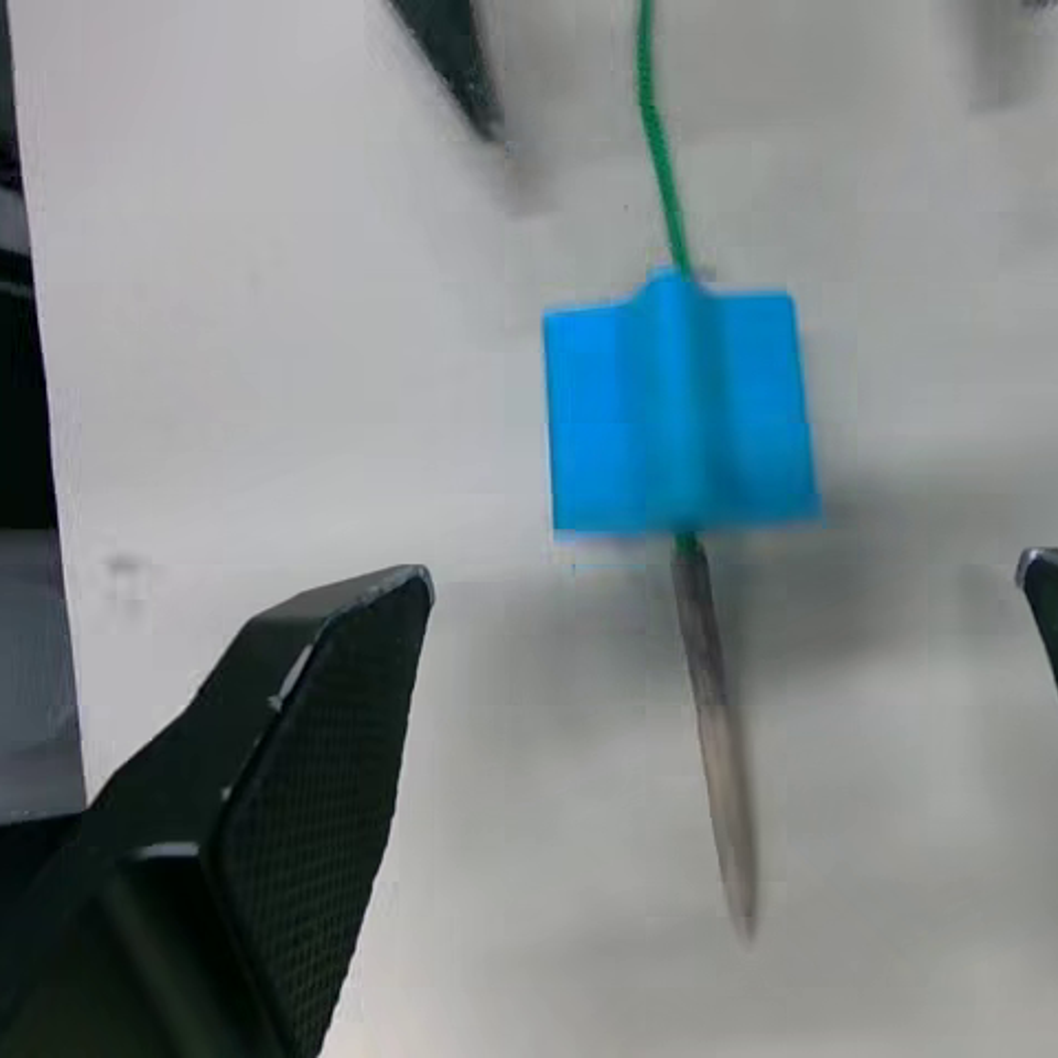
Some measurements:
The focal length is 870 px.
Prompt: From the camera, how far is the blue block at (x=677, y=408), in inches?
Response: 4 in.

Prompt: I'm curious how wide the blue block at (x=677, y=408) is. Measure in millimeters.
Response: 32 mm.

